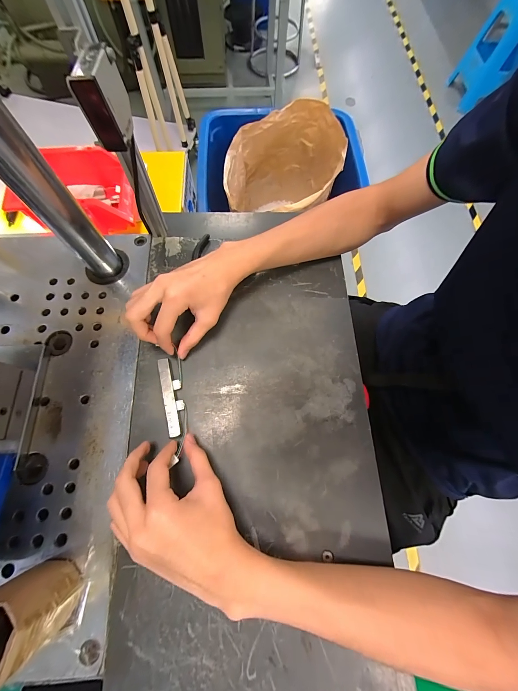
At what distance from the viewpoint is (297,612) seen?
0.223m

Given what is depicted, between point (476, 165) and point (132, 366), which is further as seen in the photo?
point (132, 366)

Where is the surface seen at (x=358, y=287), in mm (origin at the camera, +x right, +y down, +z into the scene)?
(530, -312, 1401)

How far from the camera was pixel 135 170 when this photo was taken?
12.21 inches

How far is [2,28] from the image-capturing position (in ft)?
4.944

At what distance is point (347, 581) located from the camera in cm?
24.6

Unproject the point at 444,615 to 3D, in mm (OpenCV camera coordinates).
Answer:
(164, 238, 231)

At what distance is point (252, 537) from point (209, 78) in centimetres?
270.0

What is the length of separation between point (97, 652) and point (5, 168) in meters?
0.460

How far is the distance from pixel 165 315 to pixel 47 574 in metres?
0.271

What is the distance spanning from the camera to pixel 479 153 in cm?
25.1

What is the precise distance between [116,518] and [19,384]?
21.3cm

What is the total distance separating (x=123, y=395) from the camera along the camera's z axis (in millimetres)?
330

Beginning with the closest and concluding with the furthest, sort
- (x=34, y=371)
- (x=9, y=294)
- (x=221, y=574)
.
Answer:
(x=221, y=574) < (x=34, y=371) < (x=9, y=294)

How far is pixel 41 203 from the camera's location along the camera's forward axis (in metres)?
0.269

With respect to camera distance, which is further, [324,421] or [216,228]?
[216,228]

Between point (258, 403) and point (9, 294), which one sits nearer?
point (258, 403)

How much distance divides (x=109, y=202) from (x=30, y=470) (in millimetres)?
450

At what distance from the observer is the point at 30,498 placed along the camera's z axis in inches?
11.55

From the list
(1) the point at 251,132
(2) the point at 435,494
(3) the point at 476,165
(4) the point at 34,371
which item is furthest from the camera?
(1) the point at 251,132

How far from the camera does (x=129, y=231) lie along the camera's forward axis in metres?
0.479

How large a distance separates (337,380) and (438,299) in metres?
0.233

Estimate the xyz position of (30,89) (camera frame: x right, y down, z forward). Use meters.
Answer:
(-1.570, -1.759, 1.804)
